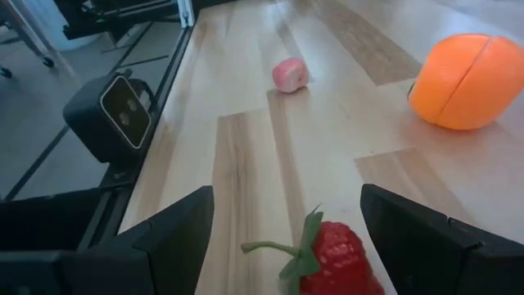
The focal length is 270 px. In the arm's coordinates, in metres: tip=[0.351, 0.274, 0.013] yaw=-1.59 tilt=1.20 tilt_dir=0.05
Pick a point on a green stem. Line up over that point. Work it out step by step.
Green stem: pixel (248, 247)
Where the gripper would land: (295, 230)
Error right in the image ≈ -0.023 m
Error up in the image ≈ -0.007 m
Image right, in the arm's axes = (cos(yaw), sin(yaw)) = (cos(-1.59), sin(-1.59)) = (-0.019, -1.000)
Image up, in the arm's axes = (-sin(yaw), cos(yaw)) = (1.000, -0.019)
Move = error right * image right + error up * image up = -0.023 * (-0.019, -1.000) + (-0.007) * (1.000, -0.019) = (-0.007, 0.023) m
Target = tip + move = (0.351, 0.274) + (-0.007, 0.023) = (0.344, 0.297) m
Length of the move = sqrt((-0.007)^2 + 0.023^2) = 0.024 m
Lined up to begin with (within 0.02 m)? 0.024 >= 0.02, so no
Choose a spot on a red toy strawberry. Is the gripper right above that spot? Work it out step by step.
Red toy strawberry: pixel (328, 269)
Where the gripper would land: (295, 230)
Error right in the image ≈ 0.011 m
Error up in the image ≈ -0.027 m
Image right, in the arm's axes = (cos(yaw), sin(yaw)) = (cos(-1.59), sin(-1.59)) = (-0.019, -1.000)
Image up, in the arm's axes = (-sin(yaw), cos(yaw)) = (1.000, -0.019)
Move = error right * image right + error up * image up = 0.011 * (-0.019, -1.000) + (-0.027) * (1.000, -0.019) = (-0.027, -0.010) m
Target = tip + move = (0.351, 0.274) + (-0.027, -0.010) = (0.324, 0.264) m
Length of the move = sqrt((-0.027)^2 + (-0.010)^2) = 0.029 m
Lined up (within 0.02 m)? 0.029 >= 0.02, so no
